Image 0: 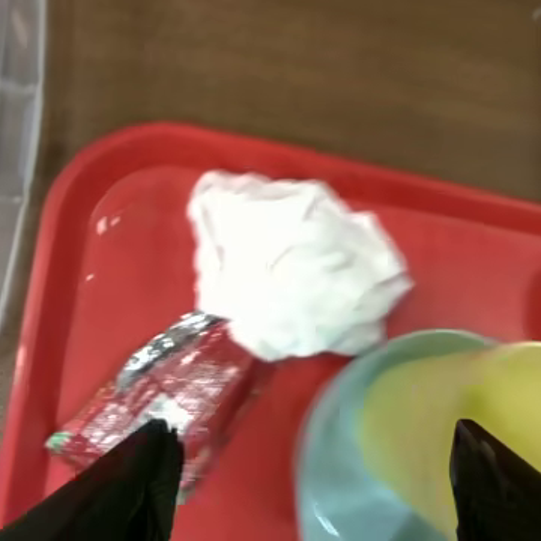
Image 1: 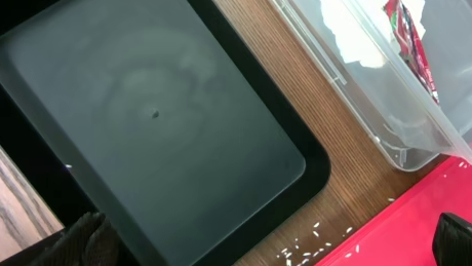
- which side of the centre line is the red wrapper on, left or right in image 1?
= right
